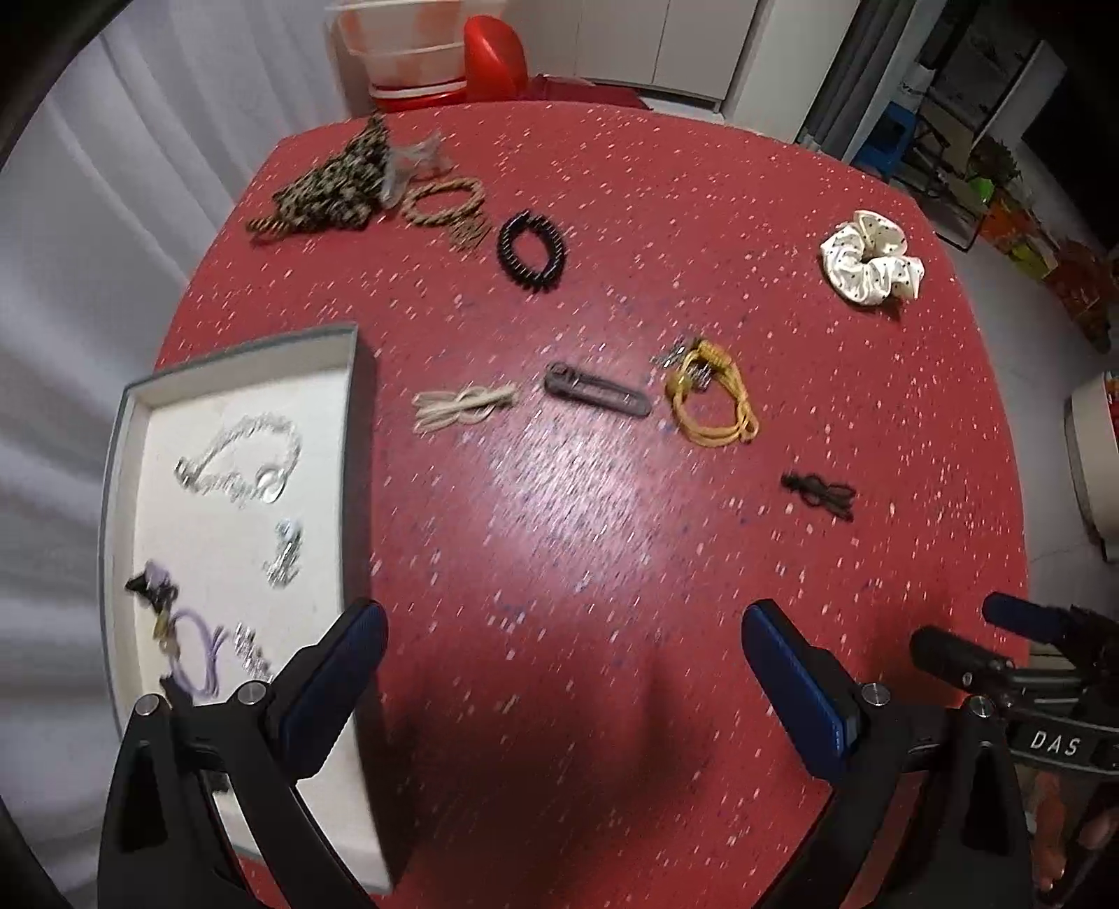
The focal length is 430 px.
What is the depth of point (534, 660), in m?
0.19
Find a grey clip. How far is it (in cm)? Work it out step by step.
Position in the image: (595, 389)
Endpoints: (544, 374), (650, 410)
Apparent size = sqrt((650 - 544)^2 + (410 - 374)^2) = 112 px
Physical size: about 5.8 cm
Depth = focal length * physical size / apparent size = 430 * 5.8 / 112 = 22.3 cm
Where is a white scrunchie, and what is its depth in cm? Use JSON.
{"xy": [871, 260], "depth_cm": 23.5}
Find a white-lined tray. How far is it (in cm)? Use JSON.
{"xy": [245, 364], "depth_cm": 19.6}
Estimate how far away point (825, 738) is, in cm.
6.1
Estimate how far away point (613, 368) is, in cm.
22.7
